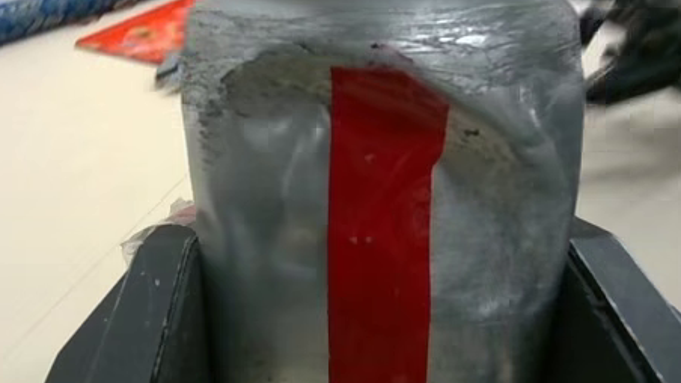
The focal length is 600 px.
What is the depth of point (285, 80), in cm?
6.3
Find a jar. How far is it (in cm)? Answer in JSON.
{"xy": [381, 266], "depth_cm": 6.4}
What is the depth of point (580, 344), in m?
0.070
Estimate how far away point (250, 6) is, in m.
0.064
